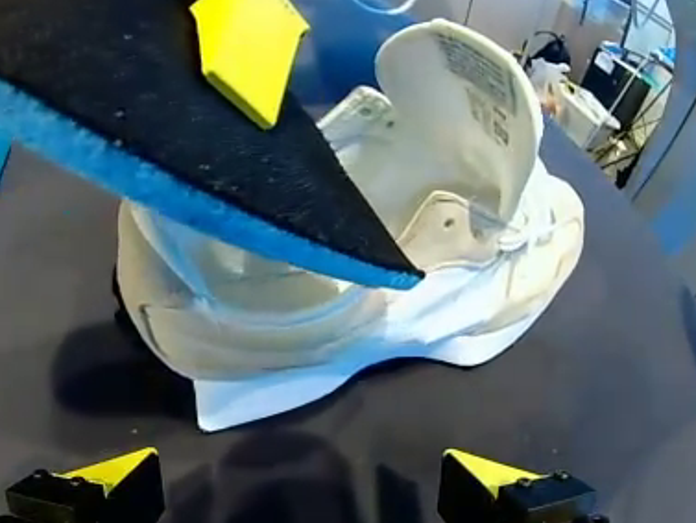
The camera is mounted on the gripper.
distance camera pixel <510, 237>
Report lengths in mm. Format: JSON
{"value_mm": 154}
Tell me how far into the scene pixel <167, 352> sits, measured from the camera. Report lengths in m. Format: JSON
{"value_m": 0.135}
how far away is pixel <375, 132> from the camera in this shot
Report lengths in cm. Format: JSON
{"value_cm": 17.5}
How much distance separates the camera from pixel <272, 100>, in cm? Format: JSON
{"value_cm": 7.8}
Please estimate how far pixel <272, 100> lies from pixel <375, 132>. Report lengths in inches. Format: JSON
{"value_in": 4.1}
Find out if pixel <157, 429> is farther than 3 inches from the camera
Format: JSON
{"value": true}
